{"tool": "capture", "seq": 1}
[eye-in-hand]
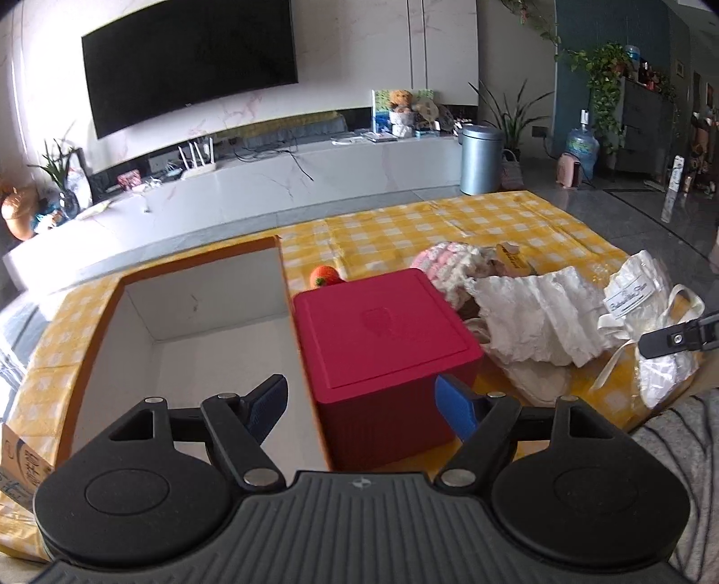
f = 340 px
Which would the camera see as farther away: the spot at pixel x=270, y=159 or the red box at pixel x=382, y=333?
spot at pixel x=270, y=159
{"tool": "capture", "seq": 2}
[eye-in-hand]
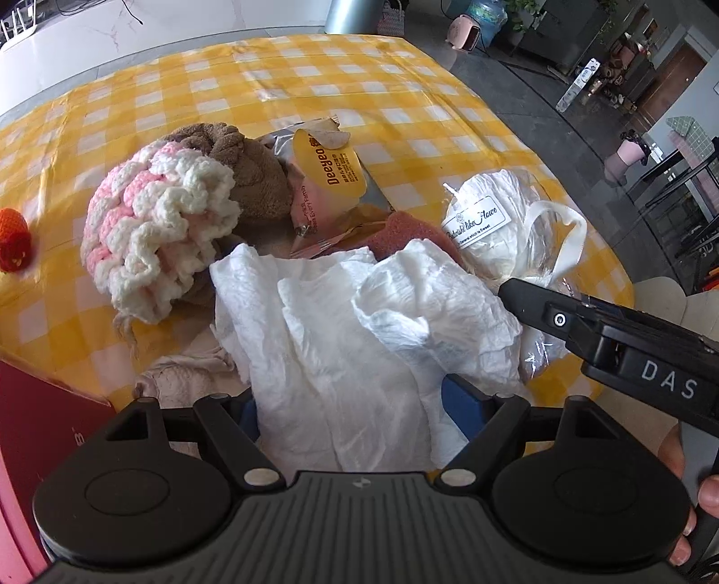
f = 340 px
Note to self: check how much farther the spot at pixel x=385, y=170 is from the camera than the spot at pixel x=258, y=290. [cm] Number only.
16
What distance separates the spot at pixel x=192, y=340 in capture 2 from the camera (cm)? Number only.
18
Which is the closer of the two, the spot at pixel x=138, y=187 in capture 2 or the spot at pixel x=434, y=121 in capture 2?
spot at pixel x=138, y=187 in capture 2
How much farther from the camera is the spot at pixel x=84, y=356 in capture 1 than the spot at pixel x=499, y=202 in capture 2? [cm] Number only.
8
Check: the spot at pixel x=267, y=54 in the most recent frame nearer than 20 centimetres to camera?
nope
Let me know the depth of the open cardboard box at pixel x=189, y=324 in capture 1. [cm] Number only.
39
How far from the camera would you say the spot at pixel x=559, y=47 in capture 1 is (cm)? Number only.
162
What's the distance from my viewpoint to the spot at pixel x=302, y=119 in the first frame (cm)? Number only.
170
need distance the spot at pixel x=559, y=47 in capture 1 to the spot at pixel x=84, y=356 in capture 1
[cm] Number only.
293
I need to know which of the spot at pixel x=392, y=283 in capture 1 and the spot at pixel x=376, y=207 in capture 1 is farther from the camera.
spot at pixel x=376, y=207 in capture 1
